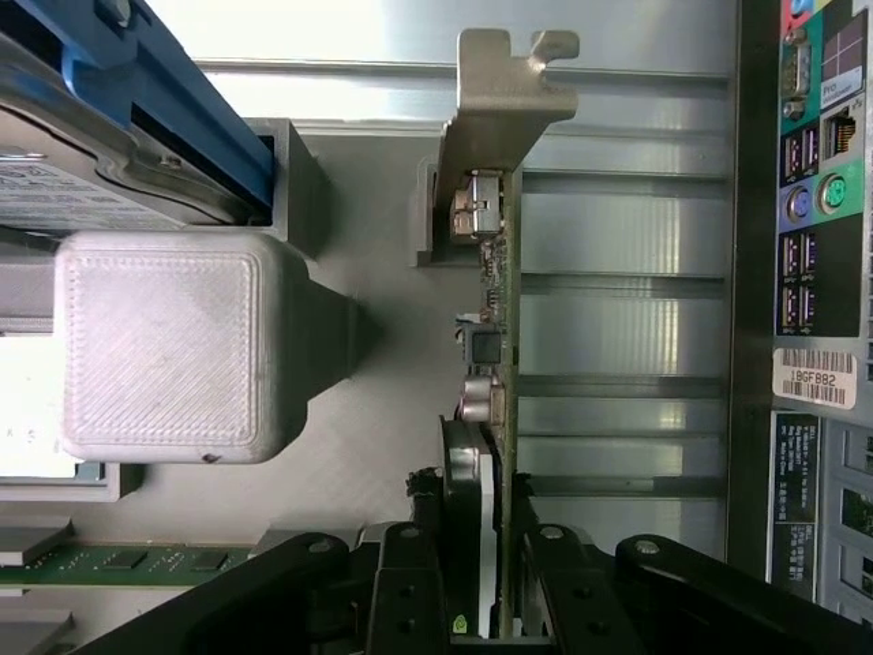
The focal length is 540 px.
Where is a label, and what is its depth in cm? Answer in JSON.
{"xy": [810, 375], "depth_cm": 17.7}
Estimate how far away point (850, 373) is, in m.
0.161
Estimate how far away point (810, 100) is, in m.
0.178
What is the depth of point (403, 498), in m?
0.207
